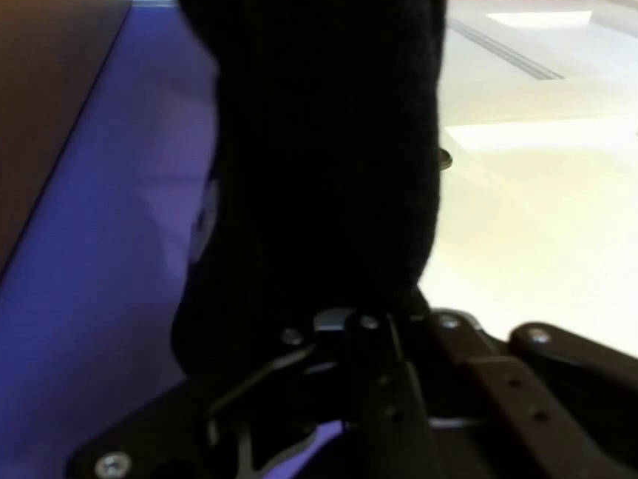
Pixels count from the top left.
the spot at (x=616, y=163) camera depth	71.2 centimetres.
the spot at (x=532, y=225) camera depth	57.4 centimetres.
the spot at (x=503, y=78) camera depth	97.5 centimetres.
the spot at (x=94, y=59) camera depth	82.0 centimetres.
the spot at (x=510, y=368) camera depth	10.5 centimetres.
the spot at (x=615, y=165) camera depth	70.8 centimetres.
